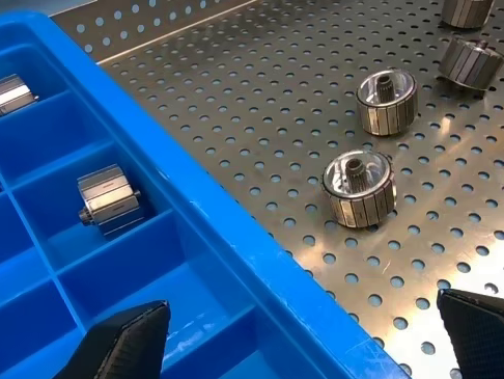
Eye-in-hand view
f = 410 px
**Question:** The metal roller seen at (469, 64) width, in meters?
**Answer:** Maybe 0.037 meters.

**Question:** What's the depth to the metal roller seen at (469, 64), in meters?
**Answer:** About 0.279 meters from the camera.

